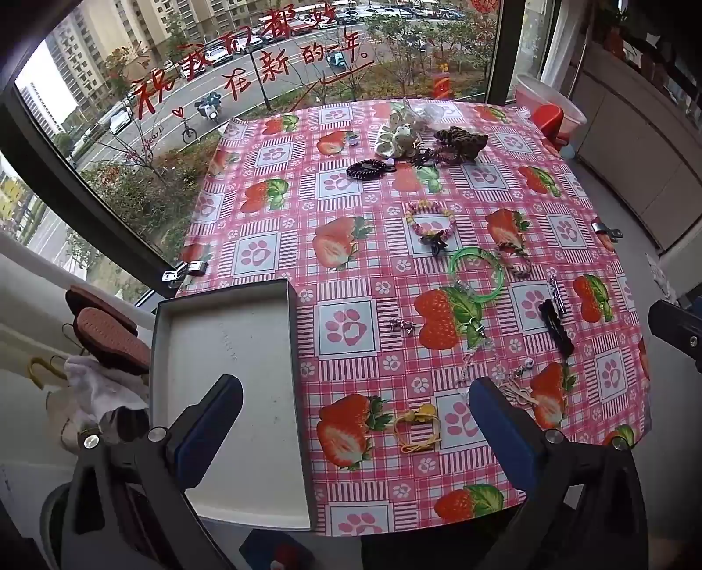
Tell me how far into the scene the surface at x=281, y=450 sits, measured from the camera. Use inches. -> Roughly 10.4 inches.
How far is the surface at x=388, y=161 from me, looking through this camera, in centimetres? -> Depth: 42.0 centimetres.
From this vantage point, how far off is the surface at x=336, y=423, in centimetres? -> I'd estimate 27.8 centimetres.
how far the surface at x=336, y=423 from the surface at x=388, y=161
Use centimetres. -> roughly 40.9 centimetres
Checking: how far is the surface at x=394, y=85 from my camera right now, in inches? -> 29.1 inches, roughly.
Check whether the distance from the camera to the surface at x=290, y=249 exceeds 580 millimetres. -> no
